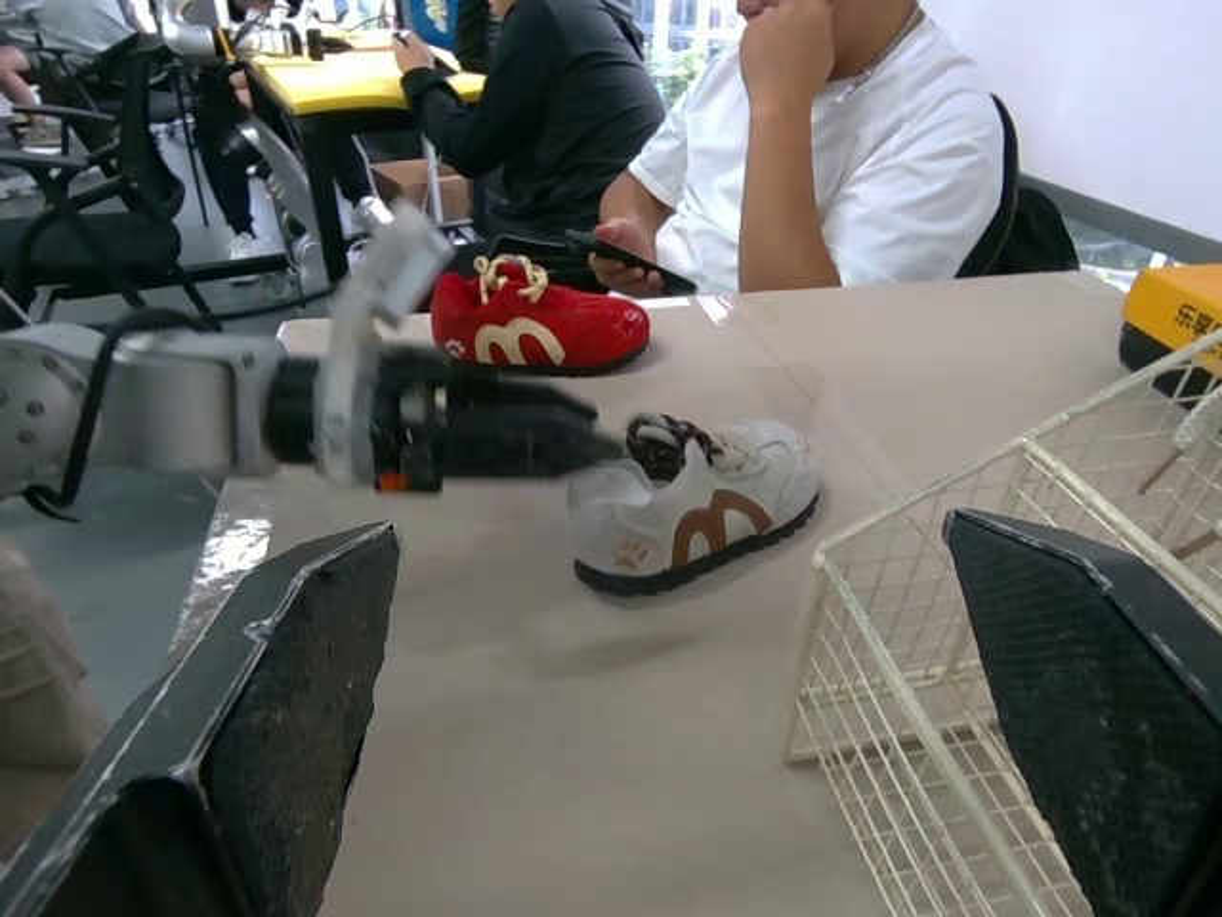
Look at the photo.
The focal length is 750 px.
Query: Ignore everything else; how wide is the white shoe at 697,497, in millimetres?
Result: approximately 69 mm
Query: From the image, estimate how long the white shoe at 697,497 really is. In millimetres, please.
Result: approximately 120 mm
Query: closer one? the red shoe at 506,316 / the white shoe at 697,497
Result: the white shoe
